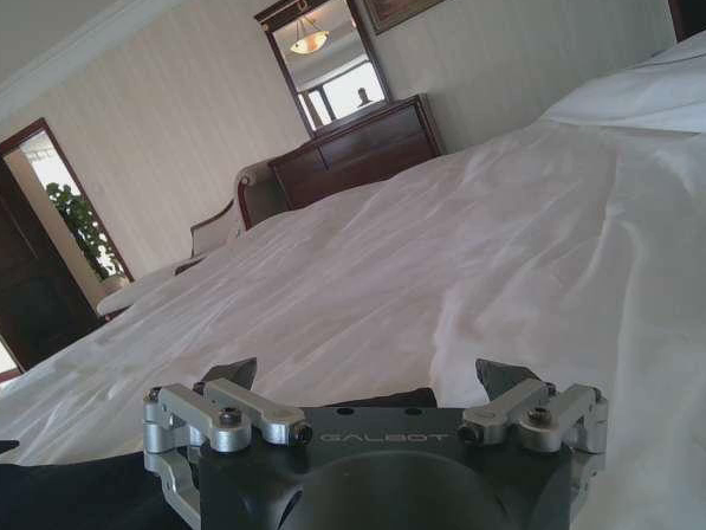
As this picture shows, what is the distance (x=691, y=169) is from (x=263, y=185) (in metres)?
3.01

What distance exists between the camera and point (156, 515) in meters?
0.29

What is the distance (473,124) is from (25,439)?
3.27 m

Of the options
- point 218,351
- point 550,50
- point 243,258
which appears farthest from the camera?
point 550,50

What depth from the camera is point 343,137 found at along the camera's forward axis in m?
3.09

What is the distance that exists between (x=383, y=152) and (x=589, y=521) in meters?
2.98

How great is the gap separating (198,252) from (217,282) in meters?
3.12

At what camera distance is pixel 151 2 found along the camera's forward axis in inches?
137.52

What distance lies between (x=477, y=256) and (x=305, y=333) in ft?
0.73

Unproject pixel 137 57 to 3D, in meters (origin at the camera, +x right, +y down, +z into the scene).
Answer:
(-1.759, -1.698, 3.719)

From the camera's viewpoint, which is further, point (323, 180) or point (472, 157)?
point (323, 180)

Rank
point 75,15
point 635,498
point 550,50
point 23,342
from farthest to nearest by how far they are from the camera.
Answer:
point 23,342, point 75,15, point 550,50, point 635,498

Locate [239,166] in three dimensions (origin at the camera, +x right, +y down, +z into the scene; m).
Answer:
(-0.946, -0.822, 3.838)

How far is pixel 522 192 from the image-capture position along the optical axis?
70.0cm

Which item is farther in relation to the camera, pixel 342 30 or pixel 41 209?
pixel 41 209

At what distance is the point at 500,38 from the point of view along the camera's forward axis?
3089 millimetres

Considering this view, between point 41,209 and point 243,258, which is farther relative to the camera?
point 41,209

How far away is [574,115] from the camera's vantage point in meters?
1.16

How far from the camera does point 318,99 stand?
348.1cm

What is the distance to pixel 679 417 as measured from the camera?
22.9cm

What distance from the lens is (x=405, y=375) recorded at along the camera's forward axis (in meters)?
0.38

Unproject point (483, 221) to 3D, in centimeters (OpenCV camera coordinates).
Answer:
(18.2, -6.0, 65.0)

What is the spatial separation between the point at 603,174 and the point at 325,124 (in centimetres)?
308.9
